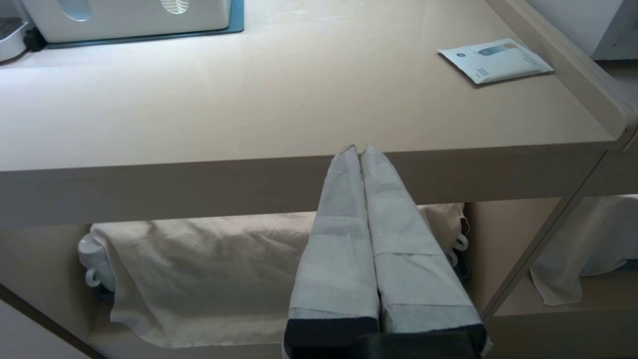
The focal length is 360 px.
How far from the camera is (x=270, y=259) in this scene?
69.9 centimetres

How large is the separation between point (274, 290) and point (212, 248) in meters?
0.148

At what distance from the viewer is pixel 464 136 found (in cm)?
38.3

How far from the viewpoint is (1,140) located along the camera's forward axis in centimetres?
40.3

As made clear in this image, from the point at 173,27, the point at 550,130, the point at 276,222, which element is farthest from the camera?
the point at 276,222

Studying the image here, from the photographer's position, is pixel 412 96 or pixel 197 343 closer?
pixel 412 96

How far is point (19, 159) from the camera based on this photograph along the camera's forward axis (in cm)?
38.1

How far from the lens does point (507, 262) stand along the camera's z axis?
613mm

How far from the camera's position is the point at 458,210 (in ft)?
2.276

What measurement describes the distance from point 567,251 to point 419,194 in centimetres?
51.6

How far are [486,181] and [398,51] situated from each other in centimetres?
22.5

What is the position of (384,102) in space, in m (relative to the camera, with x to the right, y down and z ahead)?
(0.078, -0.092, 0.431)

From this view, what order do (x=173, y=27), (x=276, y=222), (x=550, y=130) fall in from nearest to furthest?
1. (x=550, y=130)
2. (x=173, y=27)
3. (x=276, y=222)

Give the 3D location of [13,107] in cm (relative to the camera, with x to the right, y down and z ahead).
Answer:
(-37.0, -8.7, 44.6)

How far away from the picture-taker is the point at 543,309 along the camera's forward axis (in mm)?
746

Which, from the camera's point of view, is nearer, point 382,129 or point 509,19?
point 382,129

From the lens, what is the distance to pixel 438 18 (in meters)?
0.587

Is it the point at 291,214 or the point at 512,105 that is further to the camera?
the point at 291,214

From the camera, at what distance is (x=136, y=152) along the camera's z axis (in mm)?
382

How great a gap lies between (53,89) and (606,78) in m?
0.678

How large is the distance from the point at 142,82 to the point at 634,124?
569 mm

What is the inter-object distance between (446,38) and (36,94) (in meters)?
0.562

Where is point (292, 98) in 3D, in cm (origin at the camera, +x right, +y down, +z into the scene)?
(-3.2, -9.9, 44.1)
